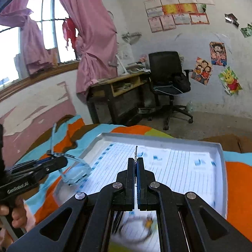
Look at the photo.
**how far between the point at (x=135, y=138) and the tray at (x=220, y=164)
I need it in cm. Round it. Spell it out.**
twenty-three centimetres

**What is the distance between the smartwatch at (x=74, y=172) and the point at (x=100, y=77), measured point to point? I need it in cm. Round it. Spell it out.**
one hundred thirty centimetres

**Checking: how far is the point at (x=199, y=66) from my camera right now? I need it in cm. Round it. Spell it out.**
one hundred thirty-two centimetres

